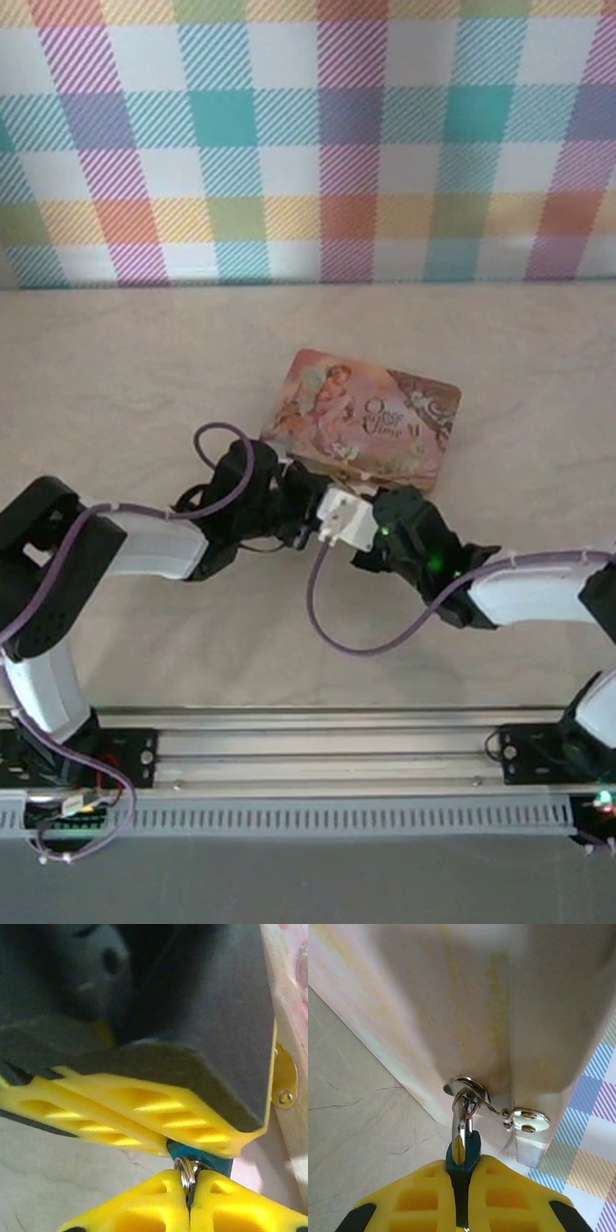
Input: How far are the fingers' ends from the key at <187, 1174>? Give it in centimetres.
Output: 1.0 cm, roughly.
